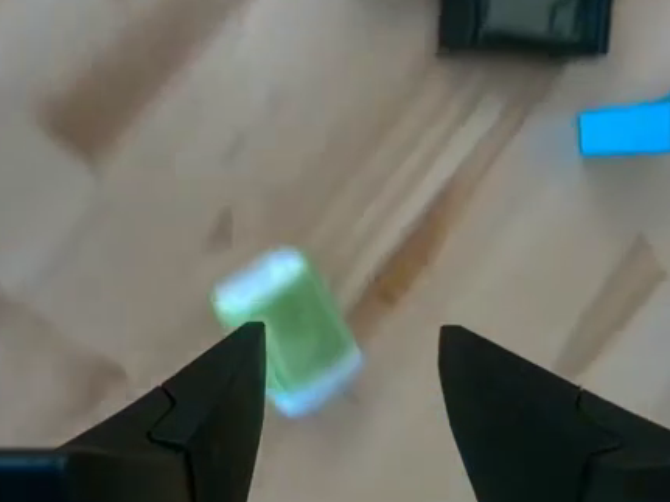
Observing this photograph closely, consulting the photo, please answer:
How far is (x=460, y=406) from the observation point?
0.297 feet

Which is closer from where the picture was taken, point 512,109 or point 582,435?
point 582,435

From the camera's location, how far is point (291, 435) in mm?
170

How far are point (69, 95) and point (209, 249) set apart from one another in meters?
0.06

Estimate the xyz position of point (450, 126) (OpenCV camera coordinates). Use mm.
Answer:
(40, -44, 181)

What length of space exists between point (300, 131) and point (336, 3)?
4.0 cm

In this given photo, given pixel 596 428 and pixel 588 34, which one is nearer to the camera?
pixel 596 428

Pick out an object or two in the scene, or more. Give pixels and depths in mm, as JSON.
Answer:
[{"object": "green plug", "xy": [288, 328], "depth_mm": 135}]

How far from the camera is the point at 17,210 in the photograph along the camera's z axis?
0.12 meters

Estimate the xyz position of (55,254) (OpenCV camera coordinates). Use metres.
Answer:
(-0.075, 0.001, 0.130)

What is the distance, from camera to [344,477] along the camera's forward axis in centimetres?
18.3

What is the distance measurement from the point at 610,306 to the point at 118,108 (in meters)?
0.22

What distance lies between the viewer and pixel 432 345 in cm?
19.2

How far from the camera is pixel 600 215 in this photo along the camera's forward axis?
0.22 m

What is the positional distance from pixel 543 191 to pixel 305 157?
0.338 feet

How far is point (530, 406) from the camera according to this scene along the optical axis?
2.74 inches

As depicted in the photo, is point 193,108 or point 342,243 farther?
point 342,243

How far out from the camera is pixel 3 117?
0.12 metres
